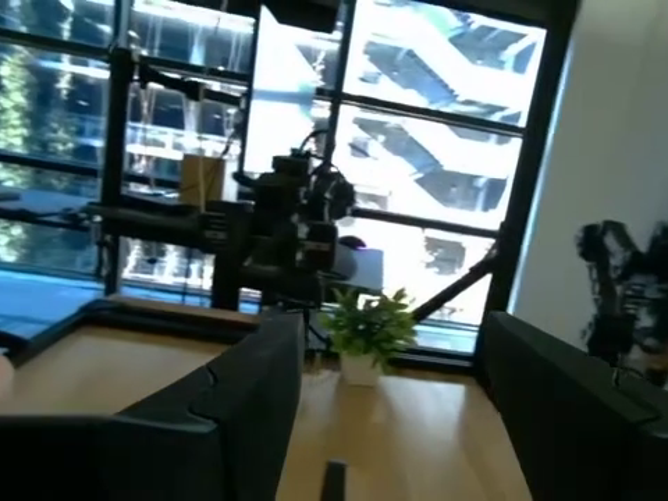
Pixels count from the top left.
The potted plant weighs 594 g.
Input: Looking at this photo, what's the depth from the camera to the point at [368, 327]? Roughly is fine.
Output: The point at [368, 327] sits about 709 millimeters away.
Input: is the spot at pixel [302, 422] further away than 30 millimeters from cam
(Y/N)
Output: Y
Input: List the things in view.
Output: Potted plant, wooden table, gripper jaws, black robotic equipment, windows, white wall
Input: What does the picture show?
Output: Between two dark gripper jaws, a leafy green plant in a white pot stands on a light wooden table, with black robotic equipment and large windows behind it.
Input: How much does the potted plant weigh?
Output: The potted plant weighs 594 g.
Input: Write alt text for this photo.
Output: A potted plant on a wooden table seen between the dark jaws of a gripper, in front of tall windows.
